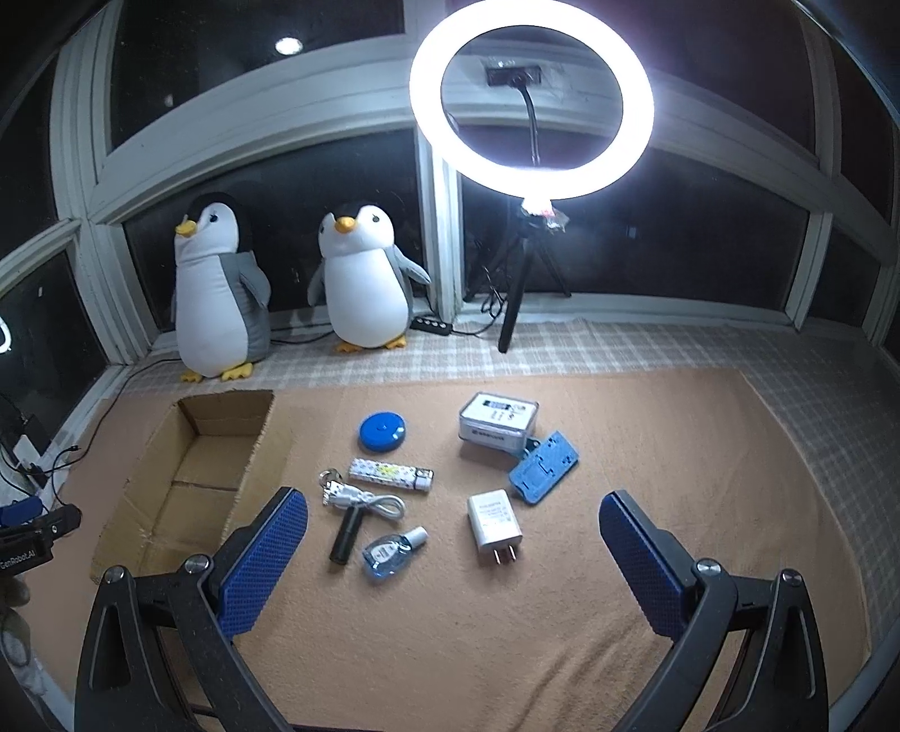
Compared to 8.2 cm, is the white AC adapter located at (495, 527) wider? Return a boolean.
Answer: False
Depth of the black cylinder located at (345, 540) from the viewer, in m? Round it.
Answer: About 0.26 m
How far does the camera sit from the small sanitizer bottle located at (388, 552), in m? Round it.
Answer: About 0.25 m
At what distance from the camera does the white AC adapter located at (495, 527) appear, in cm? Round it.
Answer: About 26 cm
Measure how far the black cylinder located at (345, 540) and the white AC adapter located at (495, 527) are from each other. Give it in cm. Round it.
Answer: About 12 cm
